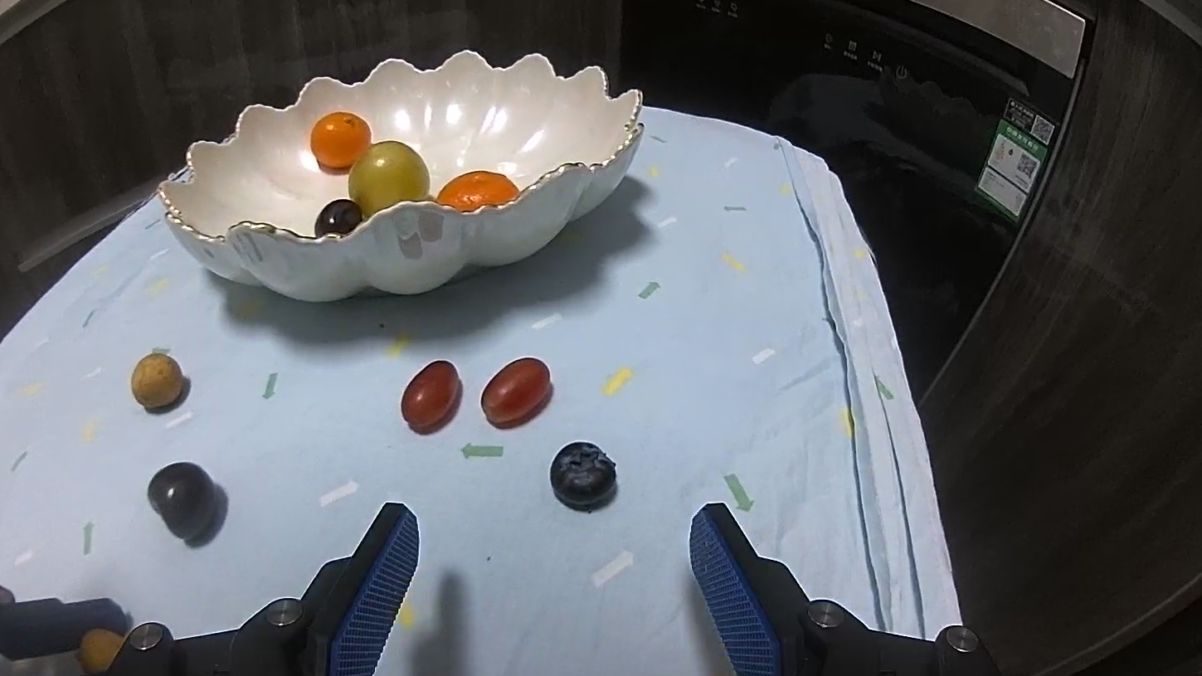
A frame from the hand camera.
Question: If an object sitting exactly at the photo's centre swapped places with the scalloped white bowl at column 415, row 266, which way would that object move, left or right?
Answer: Left.

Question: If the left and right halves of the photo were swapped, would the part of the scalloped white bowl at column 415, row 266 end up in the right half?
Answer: Yes.

